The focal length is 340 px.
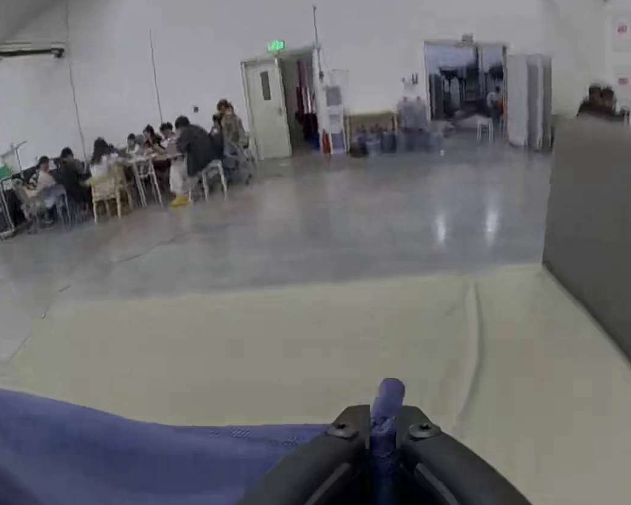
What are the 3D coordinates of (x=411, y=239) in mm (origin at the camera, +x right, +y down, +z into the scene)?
(730, -104, 2554)

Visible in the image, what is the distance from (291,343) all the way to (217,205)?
3700 millimetres

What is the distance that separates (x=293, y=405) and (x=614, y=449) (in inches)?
24.95

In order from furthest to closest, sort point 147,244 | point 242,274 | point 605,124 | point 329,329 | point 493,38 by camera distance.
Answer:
1. point 493,38
2. point 147,244
3. point 242,274
4. point 329,329
5. point 605,124

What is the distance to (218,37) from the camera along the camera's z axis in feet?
18.957

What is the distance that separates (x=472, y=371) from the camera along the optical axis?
2.121ft

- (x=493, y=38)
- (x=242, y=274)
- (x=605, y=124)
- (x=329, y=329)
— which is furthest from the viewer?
(x=493, y=38)

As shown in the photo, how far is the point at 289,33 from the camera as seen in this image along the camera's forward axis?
18.539 feet

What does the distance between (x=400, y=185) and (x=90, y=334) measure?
3548 mm

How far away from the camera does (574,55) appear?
15.922 feet

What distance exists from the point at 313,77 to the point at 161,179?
3320mm

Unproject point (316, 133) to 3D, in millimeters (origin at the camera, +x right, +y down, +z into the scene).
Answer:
(-34, -2376, 6680)

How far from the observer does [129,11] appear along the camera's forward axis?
18.186ft

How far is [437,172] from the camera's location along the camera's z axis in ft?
14.087

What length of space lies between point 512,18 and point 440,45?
162.6 cm

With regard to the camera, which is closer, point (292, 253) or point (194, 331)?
point (194, 331)

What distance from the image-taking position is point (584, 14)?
173.46 inches

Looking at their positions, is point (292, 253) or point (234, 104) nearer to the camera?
point (292, 253)

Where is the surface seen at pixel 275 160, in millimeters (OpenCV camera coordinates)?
(-820, -1788, 6599)

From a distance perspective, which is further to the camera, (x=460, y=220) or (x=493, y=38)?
(x=493, y=38)

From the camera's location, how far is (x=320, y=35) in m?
5.610

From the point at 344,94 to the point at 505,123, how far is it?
3.318 meters

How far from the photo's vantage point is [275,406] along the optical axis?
0.676 m
